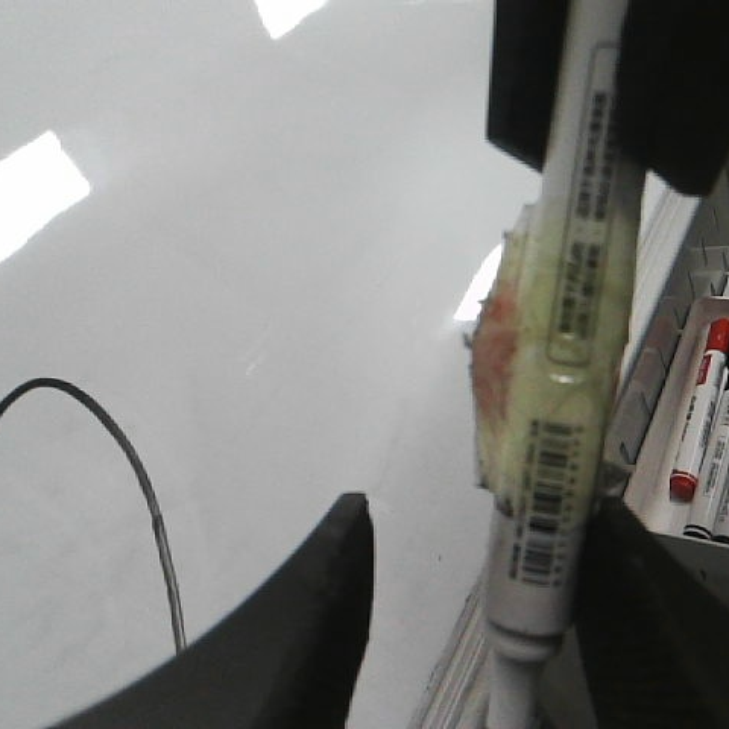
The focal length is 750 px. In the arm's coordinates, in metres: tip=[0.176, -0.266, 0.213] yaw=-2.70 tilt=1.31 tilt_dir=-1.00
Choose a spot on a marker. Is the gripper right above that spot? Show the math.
Marker: at (684, 477)
Going straight down, the gripper lands at: (474, 547)
Offset right in the picture ≈ 0.017 m
Offset up in the picture ≈ 0.218 m
Picture right, in the arm's axes = (cos(yaw), sin(yaw)) = (cos(-2.70), sin(-2.70)) = (-0.904, -0.427)
Picture up, in the arm's axes = (-sin(yaw), cos(yaw)) = (0.427, -0.904)
Move = offset right * picture right + offset up * picture up = 0.017 * (-0.904, -0.427) + 0.218 * (0.427, -0.904) = (0.078, -0.204) m
Goal = tip + move = (0.176, -0.266) + (0.078, -0.204) = (0.254, -0.470) m
Length of the move = sqrt(0.078^2 + (-0.204)^2) = 0.218 m
Lined up (within 0.02 m)? 0.218 >= 0.02, so no
